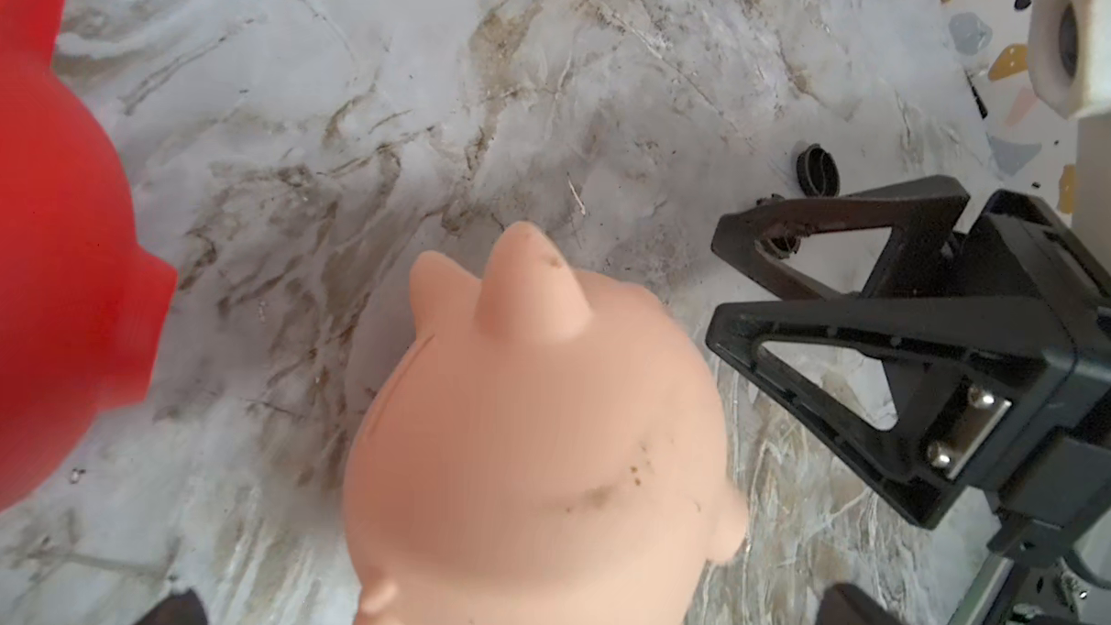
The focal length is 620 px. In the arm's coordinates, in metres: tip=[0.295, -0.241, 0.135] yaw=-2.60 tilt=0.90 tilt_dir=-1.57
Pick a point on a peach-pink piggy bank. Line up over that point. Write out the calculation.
Peach-pink piggy bank: at (541, 498)
Where the gripper would land: (398, 574)
Error right in the image ~ 0.022 m
Error up in the image ~ 0.015 m
Image right, in the arm's axes = (cos(yaw), sin(yaw)) = (cos(-2.60), sin(-2.60)) = (-0.857, -0.516)
Image up, in the arm's axes = (-sin(yaw), cos(yaw)) = (0.516, -0.857)
Move = error right * image right + error up * image up = 0.022 * (-0.857, -0.516) + 0.015 * (0.516, -0.857) = (-0.011, -0.024) m
Target = tip + move = (0.295, -0.241) + (-0.011, -0.024) = (0.284, -0.265) m
Length of the move = sqrt((-0.011)**2 + (-0.024)**2) = 0.026 m
Lined up already (within 0.02 m)? 0.026 >= 0.02, so no
